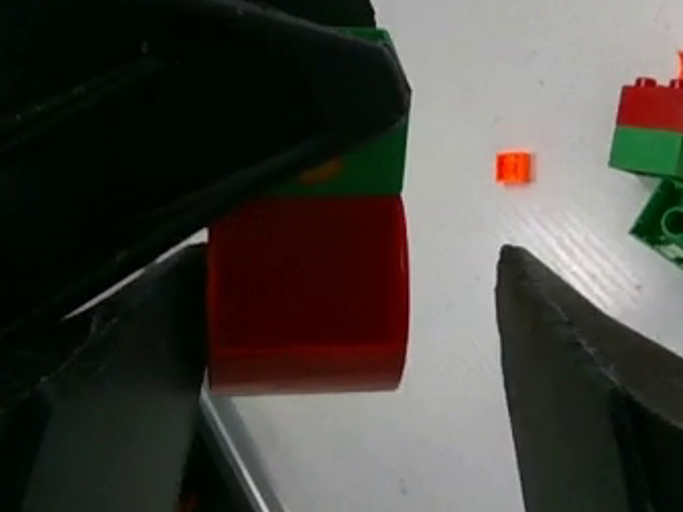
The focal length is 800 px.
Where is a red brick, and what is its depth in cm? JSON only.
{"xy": [307, 293], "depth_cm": 12.9}
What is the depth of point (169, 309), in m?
0.12
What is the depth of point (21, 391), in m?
0.08
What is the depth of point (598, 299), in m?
0.39
